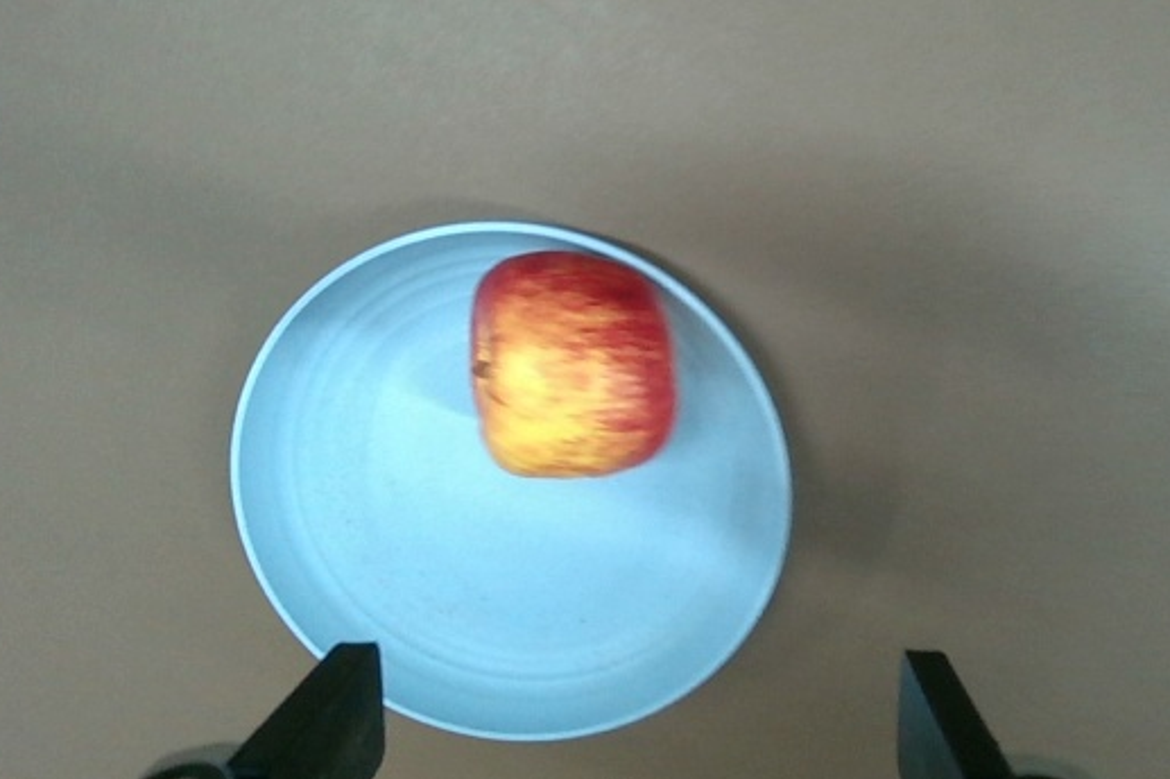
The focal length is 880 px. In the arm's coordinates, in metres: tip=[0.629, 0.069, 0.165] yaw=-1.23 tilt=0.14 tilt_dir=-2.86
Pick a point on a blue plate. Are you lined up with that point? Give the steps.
Blue plate: at (397, 565)
Spot straight below the gripper: (673, 434)
Error right in the image ≈ -0.110 m
Error up in the image ≈ -0.052 m
Image right, in the arm's axes = (cos(yaw), sin(yaw)) = (cos(-1.23), sin(-1.23)) = (0.334, -0.942)
Image up, in the arm's axes = (-sin(yaw), cos(yaw)) = (0.942, 0.334)
Move = error right × image right + error up × image up = -0.110 × (0.334, -0.942) + (-0.052) × (0.942, 0.334) = (-0.086, 0.086) m
Goal = tip + move = (0.629, 0.069) + (-0.086, 0.086) = (0.543, 0.155) m
Distance to move = √((-0.086)² + 0.086²) = 0.122 m
Lined up (within 0.02 m)? 0.122 ≥ 0.02, so no
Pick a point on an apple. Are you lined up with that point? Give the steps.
Apple: at (569, 365)
Spot straight below the gripper: (673, 434)
Error right in the image ≈ -0.028 m
Error up in the image ≈ 0.041 m
Image right, in the arm's axes = (cos(yaw), sin(yaw)) = (cos(-1.23), sin(-1.23)) = (0.334, -0.942)
Image up, in the arm's axes = (-sin(yaw), cos(yaw)) = (0.942, 0.334)
Move = error right × image right + error up × image up = -0.028 × (0.334, -0.942) + 0.041 × (0.942, 0.334) = (0.029, 0.040) m
Goal = tip + move = (0.629, 0.069) + (0.029, 0.040) = (0.658, 0.109) m
Distance to move = √(0.029² + 0.040²) = 0.049 m
Lined up (within 0.02 m)? 0.049 ≥ 0.02, so no
